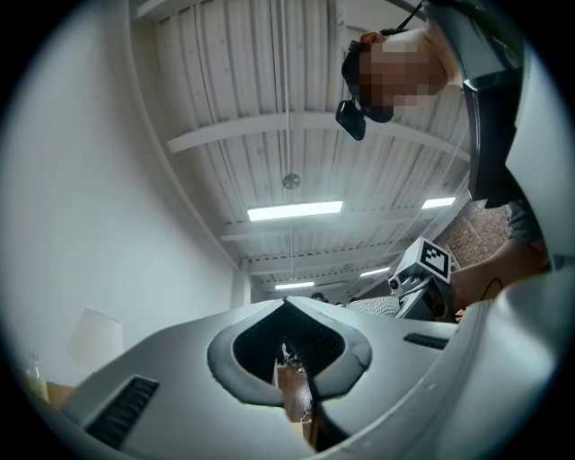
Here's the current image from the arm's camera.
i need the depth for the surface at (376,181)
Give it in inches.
Close to 76 in.

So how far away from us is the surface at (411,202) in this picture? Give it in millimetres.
Roughly 2352 mm.

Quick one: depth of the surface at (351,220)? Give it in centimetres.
Close to 237 cm.

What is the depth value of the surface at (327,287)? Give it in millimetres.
About 3962 mm from the camera.

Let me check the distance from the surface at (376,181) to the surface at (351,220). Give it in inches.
About 32 in apart.

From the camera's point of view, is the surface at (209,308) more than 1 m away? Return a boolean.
true

